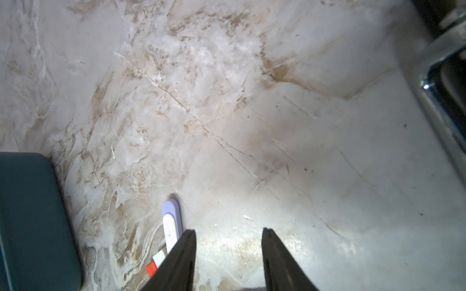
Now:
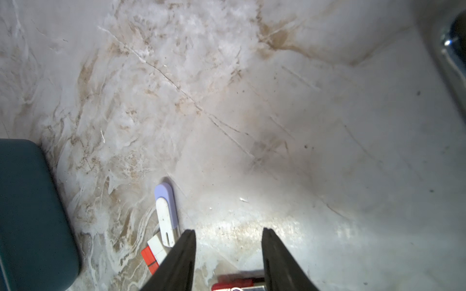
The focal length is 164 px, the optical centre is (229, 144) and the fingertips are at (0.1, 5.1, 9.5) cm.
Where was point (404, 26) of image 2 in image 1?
[389, 68]
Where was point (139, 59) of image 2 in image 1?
[151, 83]
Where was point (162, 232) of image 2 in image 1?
[168, 247]
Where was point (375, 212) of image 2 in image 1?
[371, 233]
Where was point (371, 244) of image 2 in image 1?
[369, 263]
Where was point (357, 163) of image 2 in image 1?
[353, 186]
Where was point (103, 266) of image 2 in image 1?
[106, 281]
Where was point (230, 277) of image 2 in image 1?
out of view
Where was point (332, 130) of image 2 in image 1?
[329, 155]
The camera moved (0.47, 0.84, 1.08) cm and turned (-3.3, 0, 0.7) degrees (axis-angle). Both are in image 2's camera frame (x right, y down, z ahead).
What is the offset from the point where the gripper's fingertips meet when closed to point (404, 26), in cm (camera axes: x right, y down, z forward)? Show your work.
Match in image 1: (389, 68)
Lens distortion: small
Without the rotation = (389, 68) rotated by (3.3, 0, -0.7) degrees = (393, 54)
Disparity in y = 54 - 26 = 28 px
Pixels from centre = 54 - 144 = -90 px
Depth = (focal length * move down - pixels from centre * move ahead) / disparity = (164 * 0.84 - (-90) * 1.08) / 28 = (137.76 - (-97.2)) / 28 = 234.96 / 28 = 8.4 cm
Right of the camera ~ 9.0 cm
Down from the camera ~ -5.7 cm
Offset = (right, down, depth) - fingertips = (9.0, -5.7, 8.4) - (0.1, 5.1, 9.5) = (8.9, -10.8, -1.1) cm
Between the fingers? no
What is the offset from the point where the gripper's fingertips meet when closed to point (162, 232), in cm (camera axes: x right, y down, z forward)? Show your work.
Match in image 1: (168, 247)
Lens distortion: small
Without the rotation = (168, 247) rotated by (3.3, 0, -0.7) degrees = (171, 235)
Disparity in x = 171 - 162 = 9 px, too small to triangulate
Estimated depth ~ 15.9 cm
Right of the camera ~ -6.5 cm
Down from the camera ~ 7.9 cm
Offset = (right, down, depth) - fingertips = (-6.5, 7.9, 15.9) - (0.1, 5.1, 9.5) = (-6.6, 2.8, 6.4) cm
Between the fingers? no
